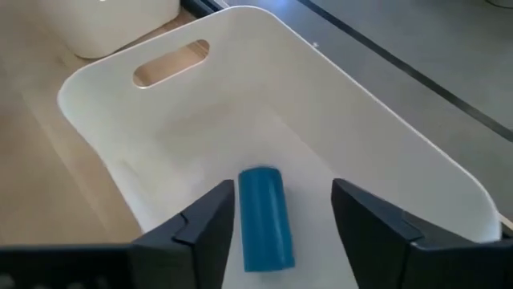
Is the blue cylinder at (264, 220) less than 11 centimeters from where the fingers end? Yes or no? yes
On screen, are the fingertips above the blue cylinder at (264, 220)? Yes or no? yes
